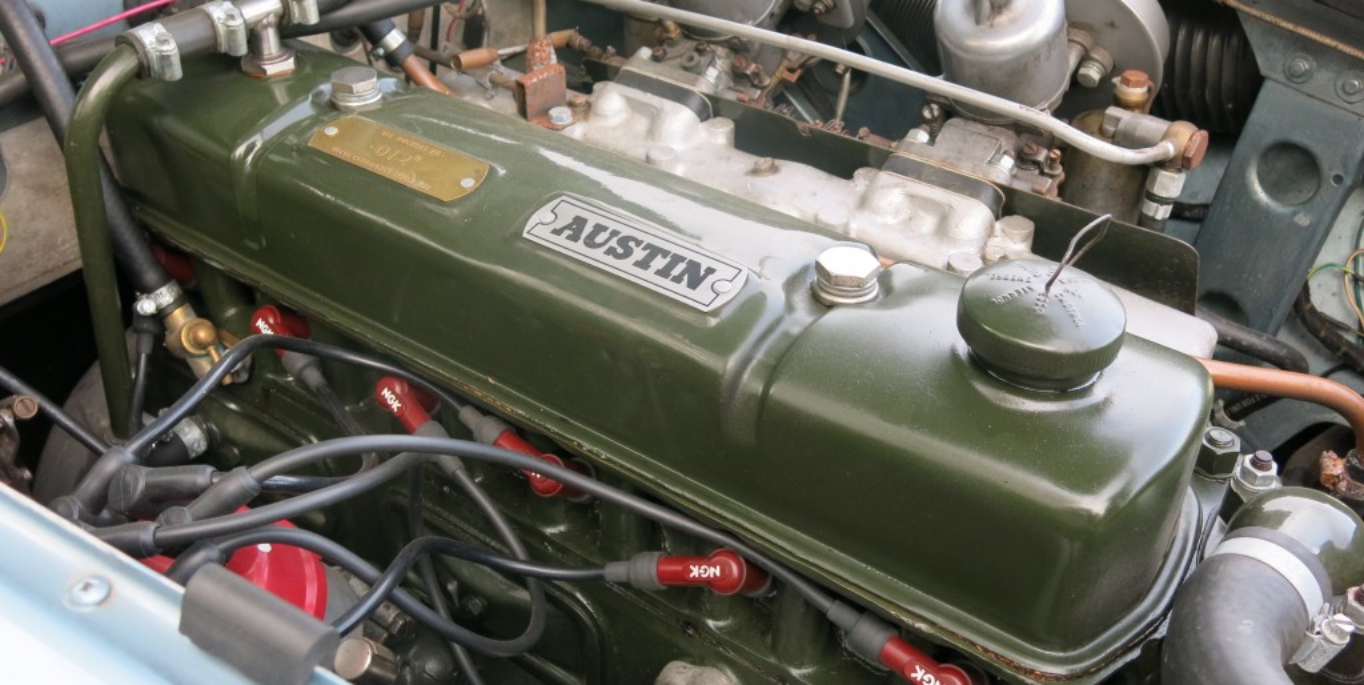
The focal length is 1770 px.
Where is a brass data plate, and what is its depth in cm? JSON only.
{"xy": [400, 157], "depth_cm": 84.5}
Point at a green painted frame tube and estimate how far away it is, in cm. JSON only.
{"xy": [99, 225], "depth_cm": 87.5}
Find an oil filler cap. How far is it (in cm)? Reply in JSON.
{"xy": [1039, 324], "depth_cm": 69.2}
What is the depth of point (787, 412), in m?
0.724
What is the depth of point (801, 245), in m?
0.792
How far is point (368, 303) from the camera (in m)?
0.844
